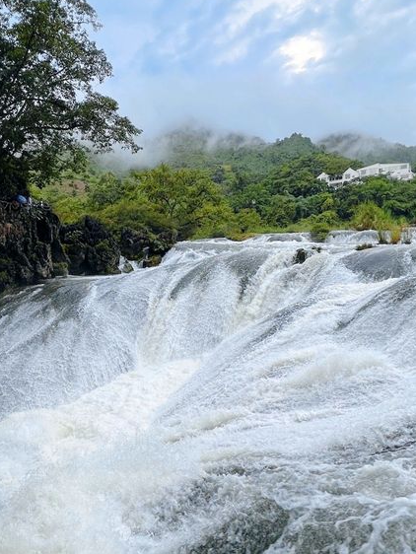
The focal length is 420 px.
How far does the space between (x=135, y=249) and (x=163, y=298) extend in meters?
11.4

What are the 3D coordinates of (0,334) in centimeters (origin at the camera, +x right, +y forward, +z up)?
(-431, 836, -120)

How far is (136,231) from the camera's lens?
70.8ft

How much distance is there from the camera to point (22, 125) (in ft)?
41.6

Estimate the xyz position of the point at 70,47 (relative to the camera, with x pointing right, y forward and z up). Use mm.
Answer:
(-4059, 12132, 6736)

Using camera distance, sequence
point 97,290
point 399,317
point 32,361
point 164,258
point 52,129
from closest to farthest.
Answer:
point 399,317, point 32,361, point 97,290, point 52,129, point 164,258

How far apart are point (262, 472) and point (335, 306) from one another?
3.57 meters

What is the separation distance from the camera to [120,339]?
25.6ft

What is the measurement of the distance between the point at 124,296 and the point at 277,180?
40.1 m

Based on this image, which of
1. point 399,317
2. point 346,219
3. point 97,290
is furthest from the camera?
point 346,219

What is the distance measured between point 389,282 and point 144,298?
4821mm

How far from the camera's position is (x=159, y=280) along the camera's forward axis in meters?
9.66

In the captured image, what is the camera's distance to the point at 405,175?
5217cm

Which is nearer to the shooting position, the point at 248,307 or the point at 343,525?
the point at 343,525

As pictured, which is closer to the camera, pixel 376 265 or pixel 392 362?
pixel 392 362

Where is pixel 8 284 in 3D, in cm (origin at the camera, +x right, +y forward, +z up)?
(-602, 1218, -22)

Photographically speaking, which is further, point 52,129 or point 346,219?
point 346,219

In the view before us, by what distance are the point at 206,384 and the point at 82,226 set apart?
12952 mm

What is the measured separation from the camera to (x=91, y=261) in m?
15.9

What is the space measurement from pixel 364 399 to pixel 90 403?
12.9 ft

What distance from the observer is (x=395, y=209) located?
30.8 meters

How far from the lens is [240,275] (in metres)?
8.86

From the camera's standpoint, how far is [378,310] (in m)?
5.28
